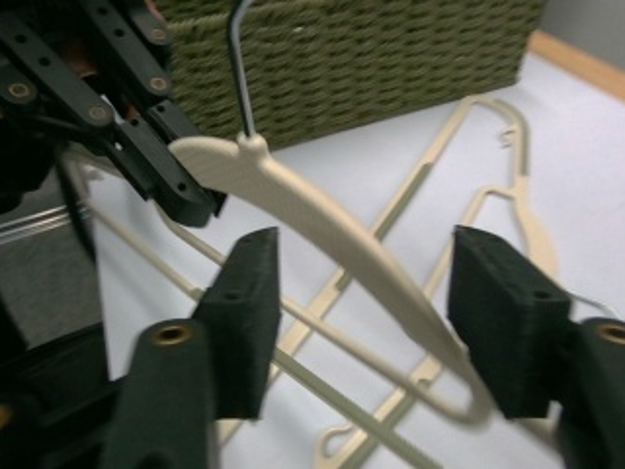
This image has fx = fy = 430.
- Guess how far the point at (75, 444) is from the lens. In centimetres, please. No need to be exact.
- 6 cm
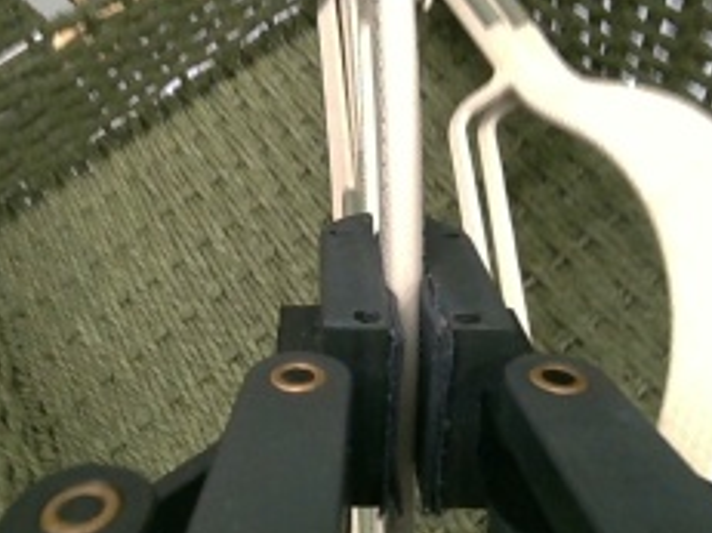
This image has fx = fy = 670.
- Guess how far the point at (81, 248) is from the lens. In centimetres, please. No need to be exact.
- 29 cm
